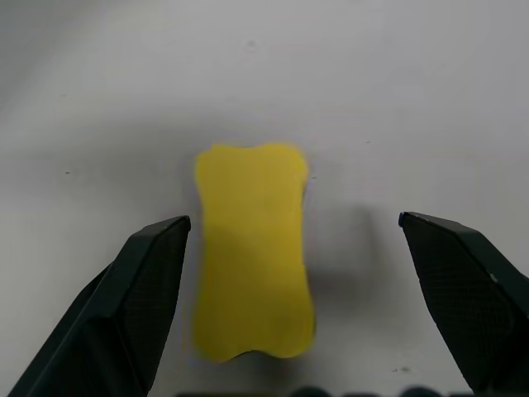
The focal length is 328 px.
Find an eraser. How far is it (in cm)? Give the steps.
Position in the image: (253, 249)
Edges: (251, 147), (254, 350)
Size in pixels = √((254 − 251)² + (350 − 147)²) = 203 px
Actual size ≈ 6.3 cm
Depth = focal length × actual size / size in pixels = 328 × 6.3 / 203 = 10.2 cm
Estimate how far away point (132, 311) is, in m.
0.063
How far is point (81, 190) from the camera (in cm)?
12.2
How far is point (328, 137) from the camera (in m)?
0.133
